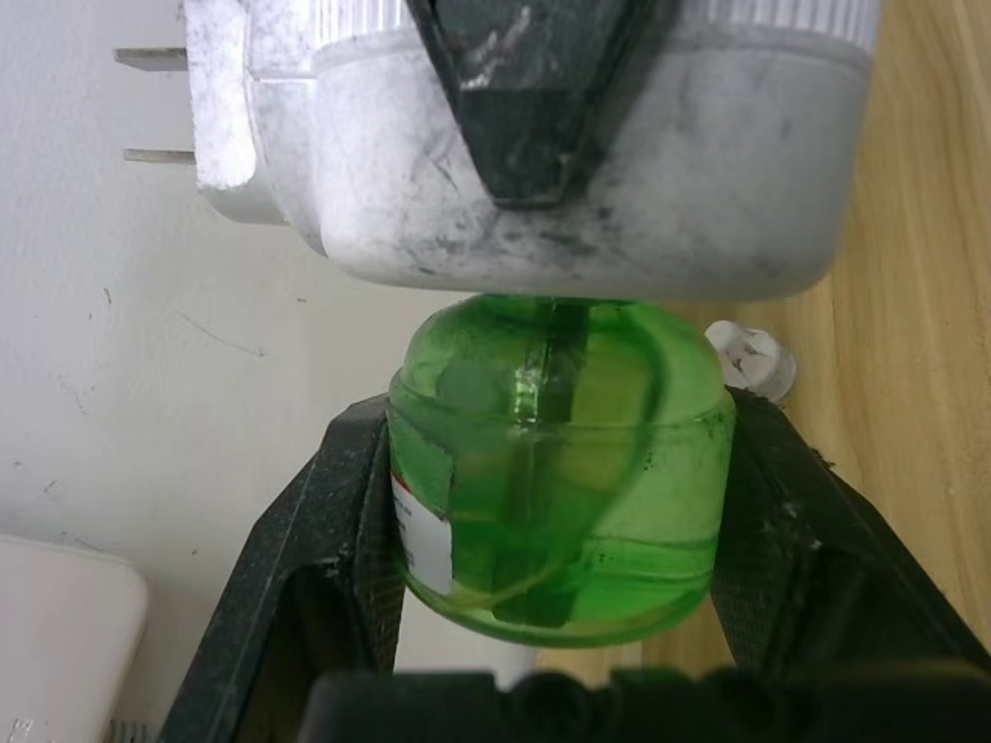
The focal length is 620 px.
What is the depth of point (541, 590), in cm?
6.8
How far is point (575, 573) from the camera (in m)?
0.067
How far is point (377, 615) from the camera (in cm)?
6.9
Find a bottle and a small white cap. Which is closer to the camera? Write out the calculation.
Bottle: at (562, 426), depth ≈ 6.4 cm
Small white cap: at (759, 364), depth ≈ 22.7 cm
Compare the depths: 6.4 < 22.7
Closer: bottle
